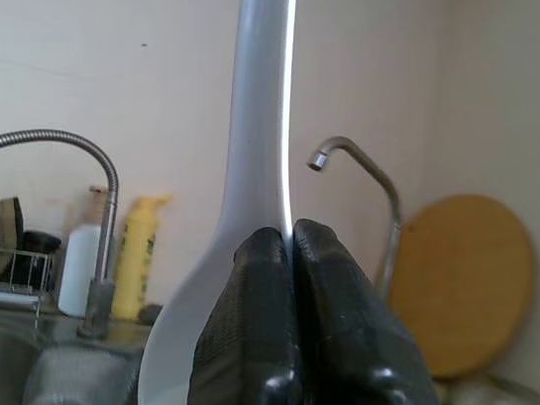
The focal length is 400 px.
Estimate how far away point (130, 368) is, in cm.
47.8
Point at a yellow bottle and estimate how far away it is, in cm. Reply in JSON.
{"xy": [137, 256], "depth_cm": 60.6}
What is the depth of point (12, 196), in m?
0.61
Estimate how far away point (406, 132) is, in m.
0.82
